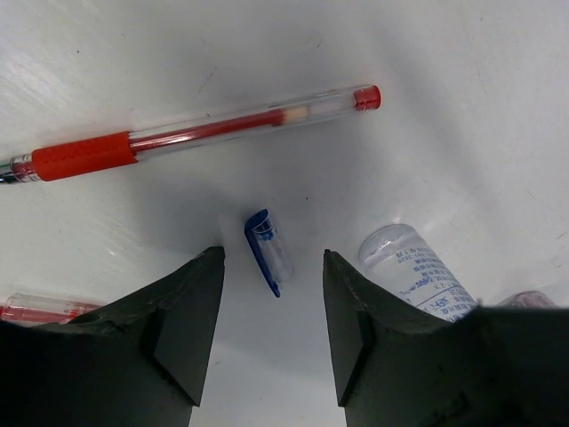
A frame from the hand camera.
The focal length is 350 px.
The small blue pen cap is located 0.6 cm from the end effector's fingertips.
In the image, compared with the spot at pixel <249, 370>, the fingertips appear higher.
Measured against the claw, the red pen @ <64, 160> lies left.
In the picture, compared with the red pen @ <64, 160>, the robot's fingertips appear lower.
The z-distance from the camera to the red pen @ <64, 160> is 10.7 cm.
